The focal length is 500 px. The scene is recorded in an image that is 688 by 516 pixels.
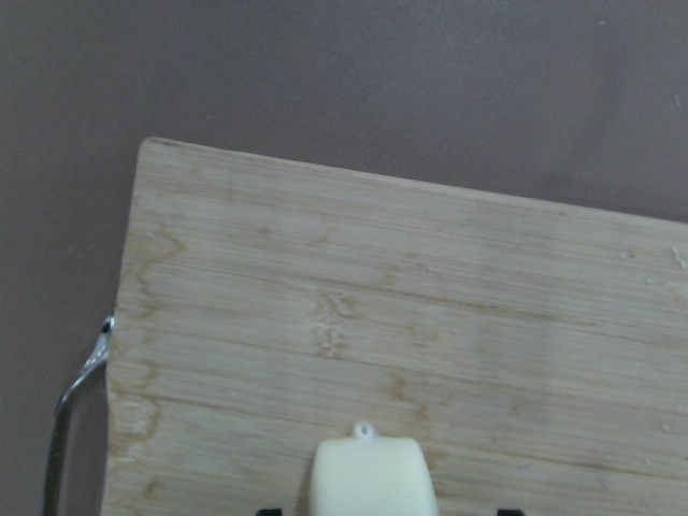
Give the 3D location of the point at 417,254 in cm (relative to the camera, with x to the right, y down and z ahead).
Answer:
(2.4, -0.1, 16.7)

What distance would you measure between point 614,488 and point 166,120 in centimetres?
20.4

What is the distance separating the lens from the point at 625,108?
0.185m

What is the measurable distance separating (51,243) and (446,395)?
0.499 ft

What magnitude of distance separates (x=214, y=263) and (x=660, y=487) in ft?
0.554

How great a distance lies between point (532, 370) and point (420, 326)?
0.041 metres

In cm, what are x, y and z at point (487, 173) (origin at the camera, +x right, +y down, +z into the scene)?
(5.3, -3.1, 18.4)

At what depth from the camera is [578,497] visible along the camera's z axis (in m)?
0.168

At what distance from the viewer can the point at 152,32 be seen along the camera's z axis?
0.183 m

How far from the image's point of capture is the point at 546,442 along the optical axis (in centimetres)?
16.8

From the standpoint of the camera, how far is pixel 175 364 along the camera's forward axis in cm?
16.5

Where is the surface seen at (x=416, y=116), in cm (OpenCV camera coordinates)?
(2.6, -5.2, 18.4)

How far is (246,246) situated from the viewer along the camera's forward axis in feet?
0.544

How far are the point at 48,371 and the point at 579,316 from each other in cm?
19.0

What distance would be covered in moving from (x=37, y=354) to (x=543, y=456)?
0.603 feet

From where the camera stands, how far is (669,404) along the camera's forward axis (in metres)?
0.168

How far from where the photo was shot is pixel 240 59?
18.3 cm

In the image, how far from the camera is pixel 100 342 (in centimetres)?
17.0
